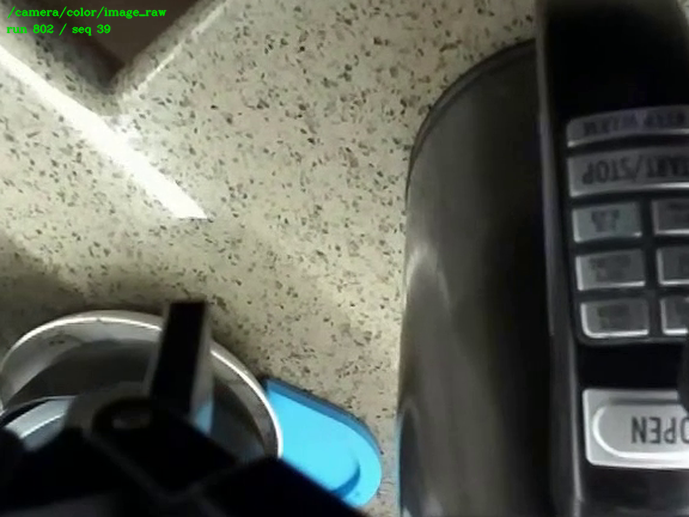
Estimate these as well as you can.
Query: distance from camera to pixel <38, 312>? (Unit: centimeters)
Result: 52.2 centimetres
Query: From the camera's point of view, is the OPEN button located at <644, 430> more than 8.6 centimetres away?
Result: yes
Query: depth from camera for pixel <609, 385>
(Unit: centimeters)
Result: 19.1 centimetres
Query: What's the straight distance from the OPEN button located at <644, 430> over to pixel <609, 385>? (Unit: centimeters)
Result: 1.1 centimetres
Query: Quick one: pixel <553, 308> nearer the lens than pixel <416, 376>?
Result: yes
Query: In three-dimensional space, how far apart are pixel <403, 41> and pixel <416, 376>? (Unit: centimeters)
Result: 16.0 centimetres
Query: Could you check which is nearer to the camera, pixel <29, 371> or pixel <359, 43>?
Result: pixel <359, 43>
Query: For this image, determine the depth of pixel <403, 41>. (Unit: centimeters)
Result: 38.4 centimetres
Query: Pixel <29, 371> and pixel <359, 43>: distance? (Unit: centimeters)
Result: 27.0 centimetres
